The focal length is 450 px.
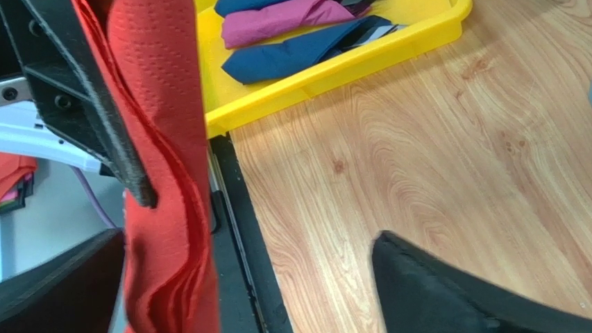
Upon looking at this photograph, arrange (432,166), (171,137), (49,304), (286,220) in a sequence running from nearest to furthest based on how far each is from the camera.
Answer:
(49,304) < (171,137) < (432,166) < (286,220)

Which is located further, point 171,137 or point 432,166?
point 432,166

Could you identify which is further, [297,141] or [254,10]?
[254,10]

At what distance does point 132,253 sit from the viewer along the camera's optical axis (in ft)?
0.444

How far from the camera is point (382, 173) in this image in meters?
0.486

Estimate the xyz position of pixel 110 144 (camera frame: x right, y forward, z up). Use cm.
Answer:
(-6.2, 14.5, 0.7)

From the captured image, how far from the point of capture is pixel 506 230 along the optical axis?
41.9 centimetres

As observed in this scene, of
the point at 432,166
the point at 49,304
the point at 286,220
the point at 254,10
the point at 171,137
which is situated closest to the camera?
the point at 49,304

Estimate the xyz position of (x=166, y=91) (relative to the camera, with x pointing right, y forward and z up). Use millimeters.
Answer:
(-37, 124, 21)

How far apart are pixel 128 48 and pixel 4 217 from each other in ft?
2.724

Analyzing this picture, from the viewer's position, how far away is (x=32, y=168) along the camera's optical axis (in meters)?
0.756

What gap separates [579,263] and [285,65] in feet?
1.172

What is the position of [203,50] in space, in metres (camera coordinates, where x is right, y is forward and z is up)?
(-0.139, 0.661, 0.172)

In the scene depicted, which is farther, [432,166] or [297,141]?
[297,141]

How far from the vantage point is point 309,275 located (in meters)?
0.486

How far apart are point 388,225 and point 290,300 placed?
0.438ft

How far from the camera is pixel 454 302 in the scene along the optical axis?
0.298 ft

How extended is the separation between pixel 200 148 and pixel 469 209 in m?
0.362

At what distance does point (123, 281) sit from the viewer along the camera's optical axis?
0.135m

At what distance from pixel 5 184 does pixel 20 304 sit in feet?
2.711

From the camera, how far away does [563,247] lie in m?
0.396

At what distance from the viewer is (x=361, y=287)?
45.8cm

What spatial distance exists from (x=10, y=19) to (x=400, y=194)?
0.390 m
